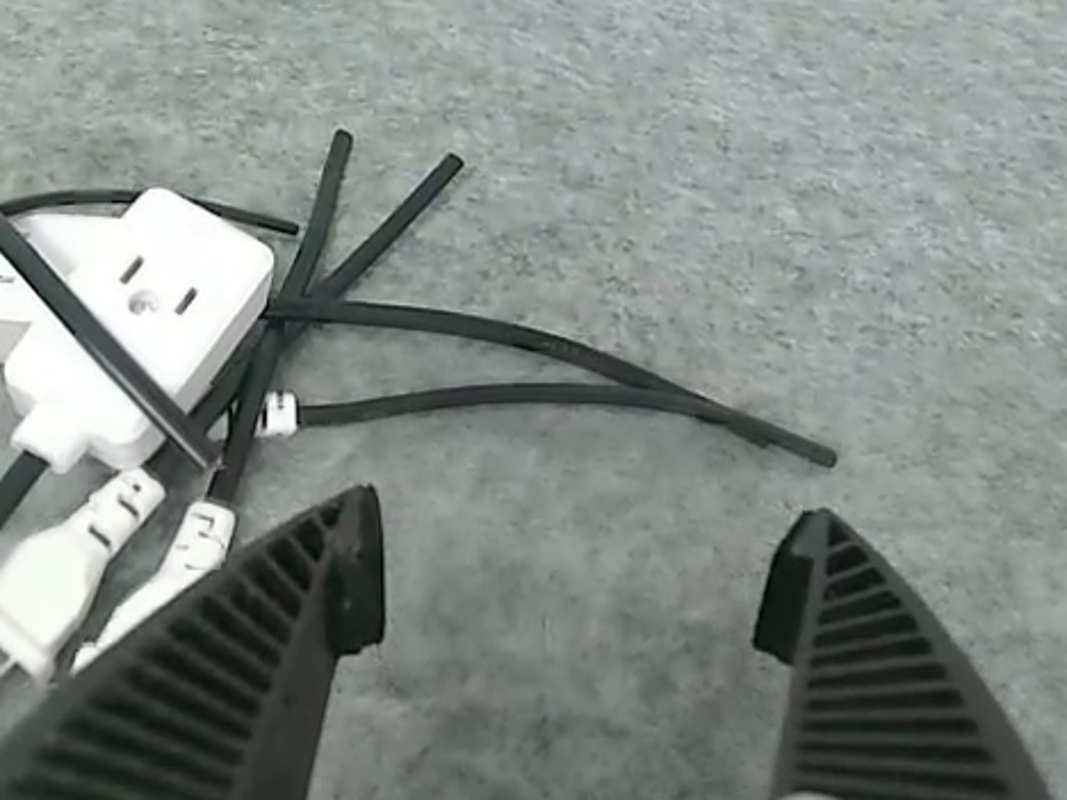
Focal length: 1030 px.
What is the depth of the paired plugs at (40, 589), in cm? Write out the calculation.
Physical size: about 3.5 cm
Edge pixels: (2, 650), (111, 479)
Size in the image = sqrt((111 - 2)^2 + (650 - 479)^2) = 203 px
Depth = focal length * physical size / size in the image = 1030 * 3.5 / 203 = 17.8 cm
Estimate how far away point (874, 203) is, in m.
0.324
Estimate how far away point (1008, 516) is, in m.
0.250
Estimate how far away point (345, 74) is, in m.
0.319
